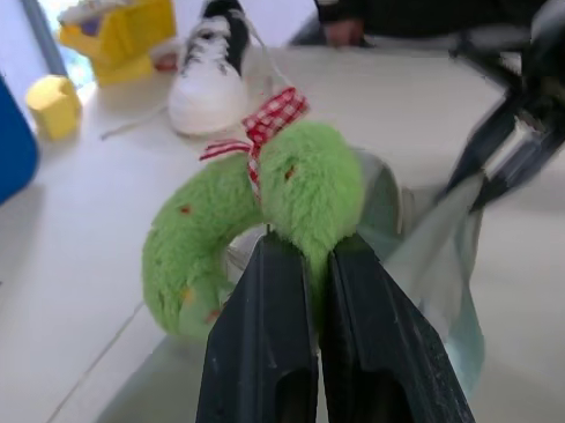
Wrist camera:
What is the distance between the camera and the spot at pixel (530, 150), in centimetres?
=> 21.5 cm
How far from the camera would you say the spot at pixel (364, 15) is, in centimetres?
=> 78.3 cm
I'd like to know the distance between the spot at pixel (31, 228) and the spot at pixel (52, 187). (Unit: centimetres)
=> 6.8 cm
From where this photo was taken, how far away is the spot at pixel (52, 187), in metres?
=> 0.505 m
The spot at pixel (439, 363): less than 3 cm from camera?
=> No
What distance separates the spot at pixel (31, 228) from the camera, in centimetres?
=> 45.4 cm
